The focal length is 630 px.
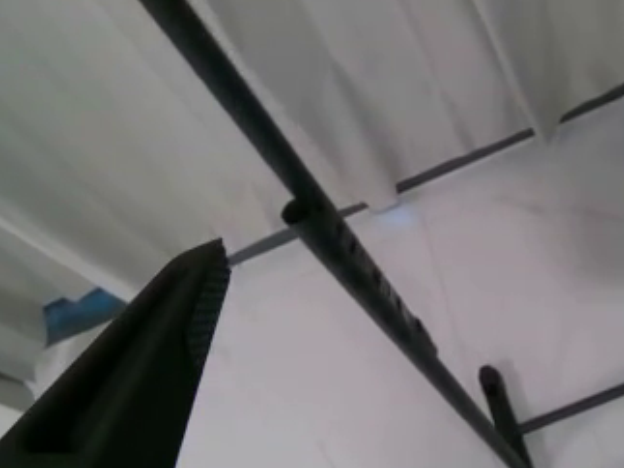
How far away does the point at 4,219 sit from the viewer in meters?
1.230

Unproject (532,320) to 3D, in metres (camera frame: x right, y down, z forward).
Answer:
(0.422, 0.164, 1.148)

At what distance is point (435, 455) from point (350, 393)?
0.227m

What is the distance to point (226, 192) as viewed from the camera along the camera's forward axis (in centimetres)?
150.0

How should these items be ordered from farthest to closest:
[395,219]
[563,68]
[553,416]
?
1. [395,219]
2. [563,68]
3. [553,416]

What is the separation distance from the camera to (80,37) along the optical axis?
3.817ft

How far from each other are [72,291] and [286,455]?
717 mm

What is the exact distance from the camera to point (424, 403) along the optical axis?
1.159 m

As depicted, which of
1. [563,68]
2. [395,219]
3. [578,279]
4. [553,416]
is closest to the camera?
[553,416]

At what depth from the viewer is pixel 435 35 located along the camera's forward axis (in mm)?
1250

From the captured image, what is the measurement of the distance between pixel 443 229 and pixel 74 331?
3.221 feet

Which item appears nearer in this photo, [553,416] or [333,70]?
[553,416]

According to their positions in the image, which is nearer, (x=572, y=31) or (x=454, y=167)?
(x=572, y=31)

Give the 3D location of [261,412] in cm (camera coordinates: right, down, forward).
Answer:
(-9.9, 37.5, 132.8)

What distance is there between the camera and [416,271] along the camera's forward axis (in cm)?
134.0

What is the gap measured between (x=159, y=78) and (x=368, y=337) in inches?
25.18

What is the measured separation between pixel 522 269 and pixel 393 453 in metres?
0.441

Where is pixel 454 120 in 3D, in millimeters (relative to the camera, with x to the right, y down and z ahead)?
(321, -251, 1384)

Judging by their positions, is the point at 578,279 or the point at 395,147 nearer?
the point at 578,279

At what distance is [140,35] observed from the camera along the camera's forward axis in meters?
1.151

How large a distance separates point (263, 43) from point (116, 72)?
0.270m

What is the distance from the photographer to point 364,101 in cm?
134.7

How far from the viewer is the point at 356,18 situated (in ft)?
4.001
